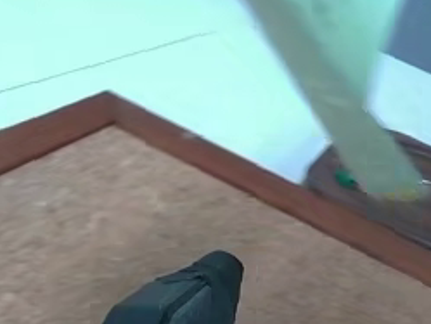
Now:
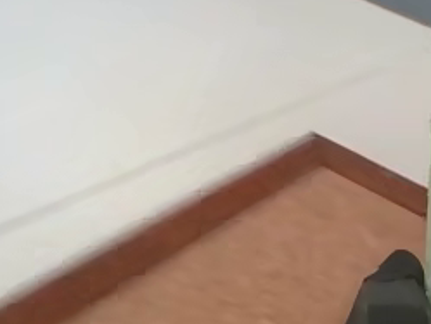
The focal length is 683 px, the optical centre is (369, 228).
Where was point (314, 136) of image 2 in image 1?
[107, 94]
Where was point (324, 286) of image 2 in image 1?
[93, 255]
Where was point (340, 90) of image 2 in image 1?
[149, 53]
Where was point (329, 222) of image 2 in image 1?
[111, 185]
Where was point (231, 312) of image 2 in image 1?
out of view
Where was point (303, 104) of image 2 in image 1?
[103, 64]
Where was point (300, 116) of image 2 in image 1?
[97, 76]
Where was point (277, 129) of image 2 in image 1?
[67, 87]
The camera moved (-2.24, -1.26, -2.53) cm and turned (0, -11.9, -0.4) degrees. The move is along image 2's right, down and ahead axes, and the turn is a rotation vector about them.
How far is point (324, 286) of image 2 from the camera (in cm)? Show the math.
Same point in image 1: (93, 255)
Lens distortion: small
With the camera's turn undone = (93, 255) rotated by (0, 11.9, 0.4) degrees = (247, 252)
Disparity in x = 247 - 324 = -77 px
Pixels from centre = 247 - 369 = -122 px
Depth = (focal length * move right - pixels from centre * move ahead) / disparity = (683 * (-2.24) - (-122) * (-2.53)) / (-77) = (-1529.92 - 308.66) / (-77) = -1838.58 / (-77) = 23.9 cm
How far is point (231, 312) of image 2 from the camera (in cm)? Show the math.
Same point in image 1: out of view, so can't triangulate
Depth by eye ≈ 21.3 cm
